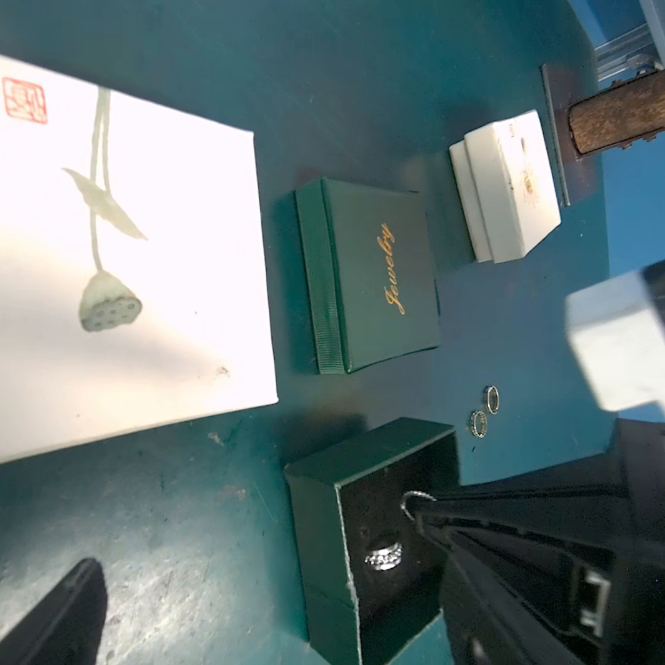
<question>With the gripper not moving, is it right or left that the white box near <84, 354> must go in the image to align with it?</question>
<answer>right</answer>
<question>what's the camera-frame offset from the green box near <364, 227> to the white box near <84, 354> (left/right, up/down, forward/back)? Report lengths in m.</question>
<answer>0.089 metres to the left; 0.048 metres down; 0.097 metres back</answer>
